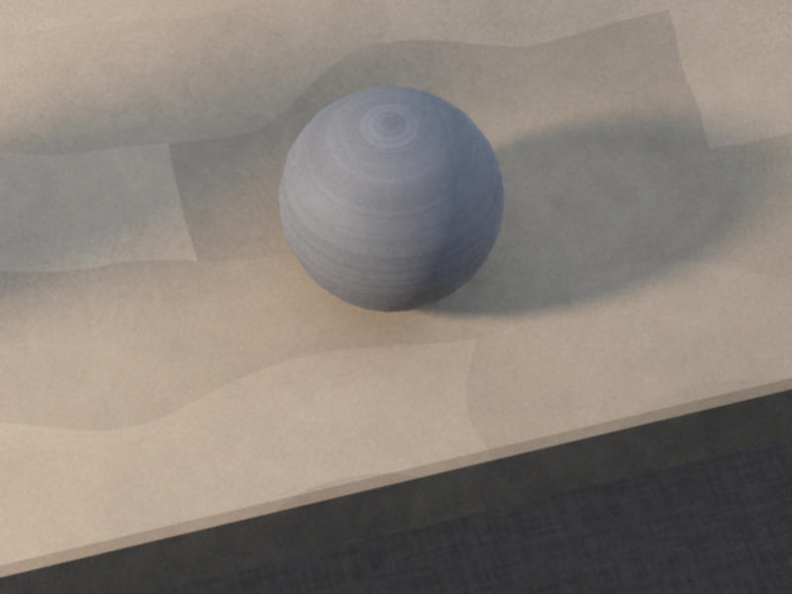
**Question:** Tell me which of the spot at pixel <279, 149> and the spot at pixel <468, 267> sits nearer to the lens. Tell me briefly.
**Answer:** The spot at pixel <468, 267> is the nearer one.

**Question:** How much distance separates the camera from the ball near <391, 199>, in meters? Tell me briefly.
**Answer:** The camera is 0.369 metres from the ball near <391, 199>.

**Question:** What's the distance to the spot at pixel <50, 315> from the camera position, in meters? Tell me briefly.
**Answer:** Its depth is about 0.413 metres.

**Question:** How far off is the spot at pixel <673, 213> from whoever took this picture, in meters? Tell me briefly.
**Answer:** 0.429 metres.

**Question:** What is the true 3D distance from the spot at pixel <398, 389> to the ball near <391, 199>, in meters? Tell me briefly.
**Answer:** Somewhere around 0.054 metres.

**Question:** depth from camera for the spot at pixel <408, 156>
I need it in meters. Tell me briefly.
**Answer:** 0.370 metres.

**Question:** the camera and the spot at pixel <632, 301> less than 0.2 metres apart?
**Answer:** no

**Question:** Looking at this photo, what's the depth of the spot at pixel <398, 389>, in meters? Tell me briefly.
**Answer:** I'd say 0.397 metres.

